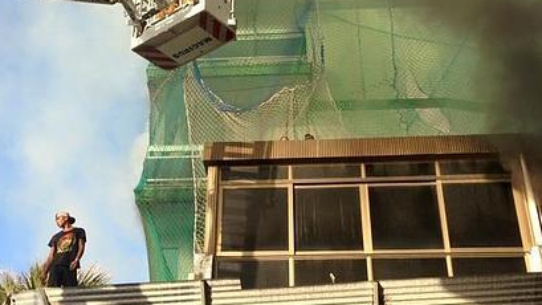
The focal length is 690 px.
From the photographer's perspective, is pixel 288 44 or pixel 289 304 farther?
pixel 288 44

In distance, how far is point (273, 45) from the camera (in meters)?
12.9

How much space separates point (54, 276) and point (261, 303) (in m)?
2.63

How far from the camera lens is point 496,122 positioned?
30.9 ft

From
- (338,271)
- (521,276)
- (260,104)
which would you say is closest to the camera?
(521,276)

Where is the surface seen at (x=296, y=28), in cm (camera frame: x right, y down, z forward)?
(46, -228, 1267)

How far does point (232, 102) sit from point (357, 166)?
4.03 meters

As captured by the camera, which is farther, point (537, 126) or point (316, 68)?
point (316, 68)

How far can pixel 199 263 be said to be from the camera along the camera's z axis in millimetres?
8477

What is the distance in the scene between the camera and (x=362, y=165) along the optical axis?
9.12 meters

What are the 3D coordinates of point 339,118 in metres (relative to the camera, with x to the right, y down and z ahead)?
(1.13, -0.56, 11.36)

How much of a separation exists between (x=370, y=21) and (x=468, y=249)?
595cm

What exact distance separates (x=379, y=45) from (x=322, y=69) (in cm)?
143

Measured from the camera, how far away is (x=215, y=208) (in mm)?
8841

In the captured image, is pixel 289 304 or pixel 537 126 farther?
pixel 537 126

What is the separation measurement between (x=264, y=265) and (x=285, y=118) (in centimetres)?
318

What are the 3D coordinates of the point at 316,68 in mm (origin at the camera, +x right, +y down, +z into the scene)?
(776, -1453, 11916)

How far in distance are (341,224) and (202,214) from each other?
2255mm

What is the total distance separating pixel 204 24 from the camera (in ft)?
26.4

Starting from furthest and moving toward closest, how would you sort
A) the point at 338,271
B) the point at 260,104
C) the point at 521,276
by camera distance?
1. the point at 260,104
2. the point at 338,271
3. the point at 521,276

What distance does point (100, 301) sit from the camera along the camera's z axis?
23.9 feet

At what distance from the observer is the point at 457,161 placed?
9.03m

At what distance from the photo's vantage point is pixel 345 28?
13032 mm
